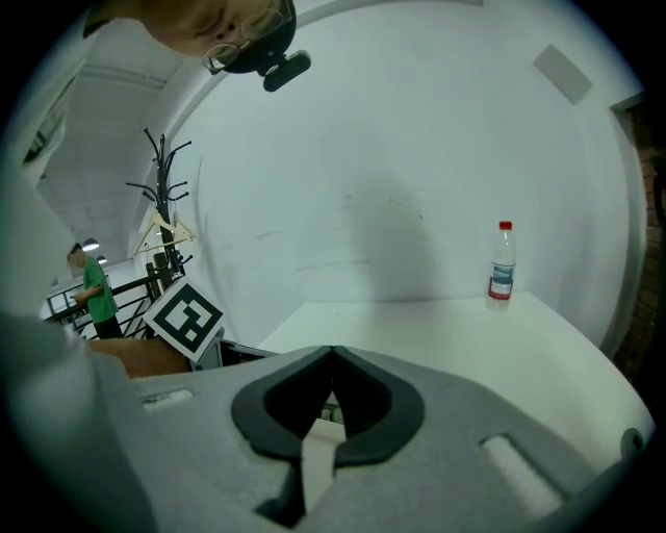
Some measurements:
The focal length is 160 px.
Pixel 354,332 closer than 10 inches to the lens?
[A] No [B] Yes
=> [A] No
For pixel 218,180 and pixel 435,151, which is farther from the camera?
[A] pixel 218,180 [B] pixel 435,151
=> [A] pixel 218,180
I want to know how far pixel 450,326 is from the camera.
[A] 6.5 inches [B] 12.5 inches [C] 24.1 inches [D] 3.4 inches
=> [B] 12.5 inches
